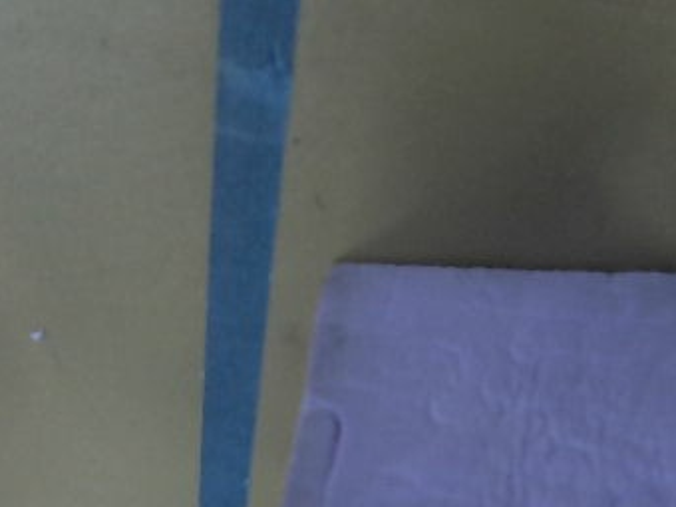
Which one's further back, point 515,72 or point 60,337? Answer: point 60,337
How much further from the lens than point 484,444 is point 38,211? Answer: around 3.4 cm
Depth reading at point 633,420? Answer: around 11.2 cm
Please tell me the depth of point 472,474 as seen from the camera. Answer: around 10.7 cm
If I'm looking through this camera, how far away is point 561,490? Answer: around 10.4 cm
